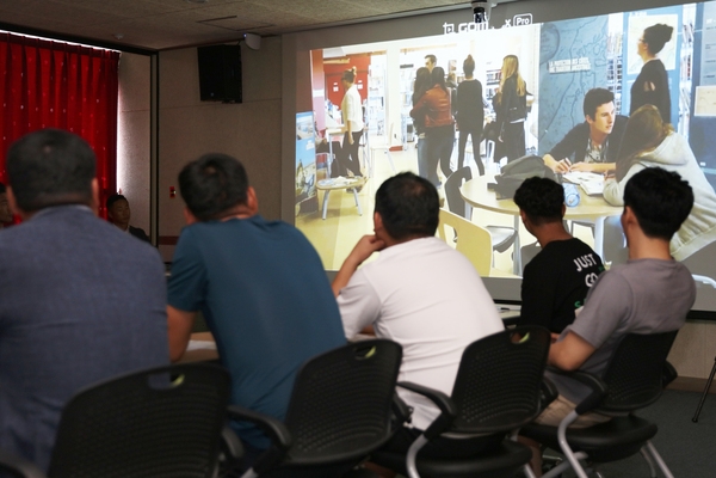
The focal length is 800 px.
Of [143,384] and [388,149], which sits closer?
[143,384]

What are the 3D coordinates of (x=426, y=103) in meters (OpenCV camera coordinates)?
(0.57, -1.12, 6.66)

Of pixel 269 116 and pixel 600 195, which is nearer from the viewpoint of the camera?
pixel 600 195

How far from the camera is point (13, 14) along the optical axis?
21.8ft

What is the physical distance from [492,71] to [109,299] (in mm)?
5181

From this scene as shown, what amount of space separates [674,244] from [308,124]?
3341 millimetres

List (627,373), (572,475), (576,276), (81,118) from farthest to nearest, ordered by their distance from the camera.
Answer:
(81,118), (572,475), (576,276), (627,373)

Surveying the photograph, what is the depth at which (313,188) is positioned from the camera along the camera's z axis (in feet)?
23.9

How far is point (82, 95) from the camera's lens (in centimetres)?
798

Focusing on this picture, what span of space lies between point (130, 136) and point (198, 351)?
628 centimetres

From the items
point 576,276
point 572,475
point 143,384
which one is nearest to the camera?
point 143,384

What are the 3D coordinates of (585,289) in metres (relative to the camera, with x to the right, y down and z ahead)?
(0.87, 0.19, 3.06)

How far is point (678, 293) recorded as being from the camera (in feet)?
8.32

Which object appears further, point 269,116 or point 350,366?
point 269,116

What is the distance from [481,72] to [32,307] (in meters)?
5.31

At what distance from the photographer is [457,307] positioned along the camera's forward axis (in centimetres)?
235

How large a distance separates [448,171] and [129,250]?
5.07 m

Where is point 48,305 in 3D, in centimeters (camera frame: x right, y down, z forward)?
(-60, 13, 155)

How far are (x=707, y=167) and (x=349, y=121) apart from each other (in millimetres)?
3004

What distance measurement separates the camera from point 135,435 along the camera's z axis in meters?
1.52

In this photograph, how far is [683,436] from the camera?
443cm

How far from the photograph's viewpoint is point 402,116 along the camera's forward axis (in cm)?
678

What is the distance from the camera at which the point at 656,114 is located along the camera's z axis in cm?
563
